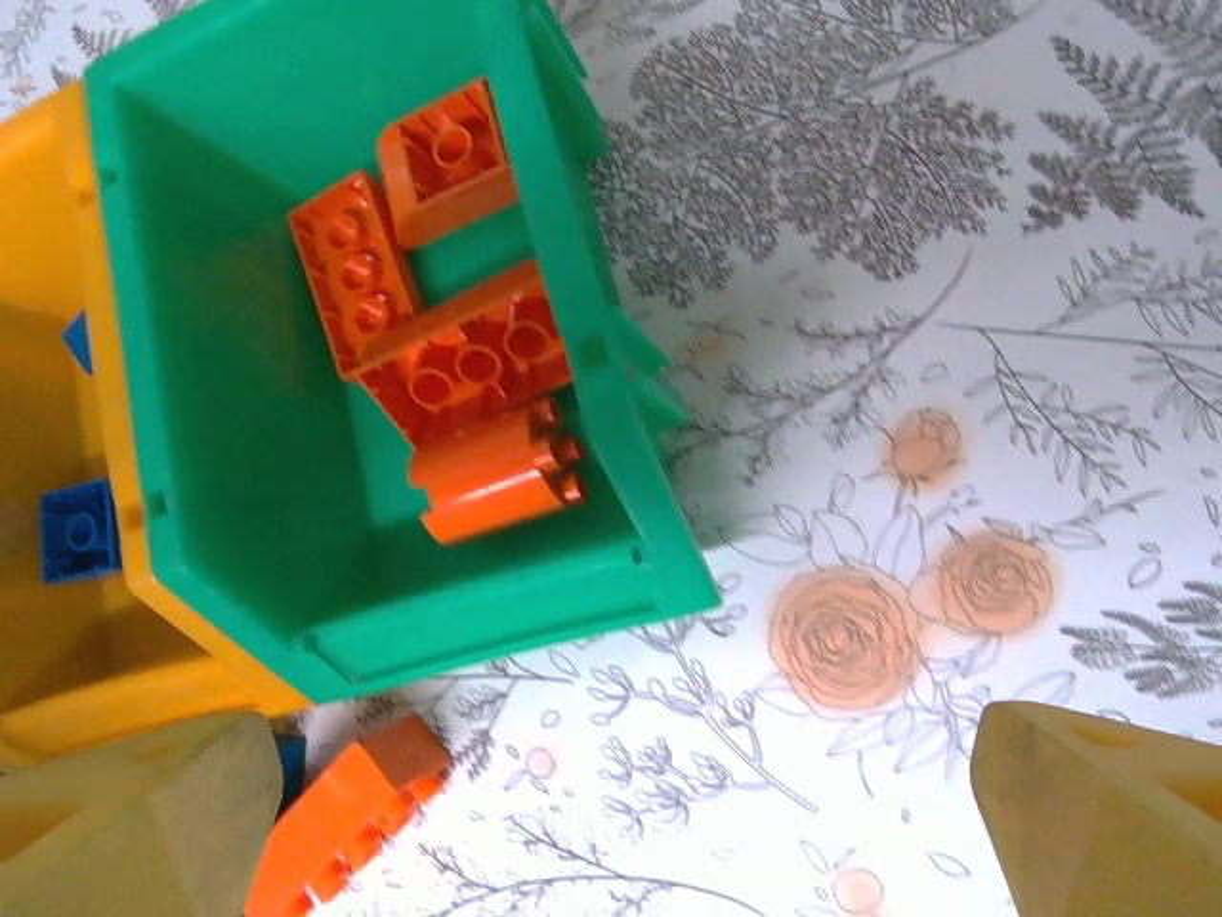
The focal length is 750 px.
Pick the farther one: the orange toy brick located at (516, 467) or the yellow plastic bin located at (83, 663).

The yellow plastic bin

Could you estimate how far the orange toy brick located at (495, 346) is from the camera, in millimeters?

About 211 millimetres

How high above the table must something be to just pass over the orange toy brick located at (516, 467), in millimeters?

About 35 millimetres

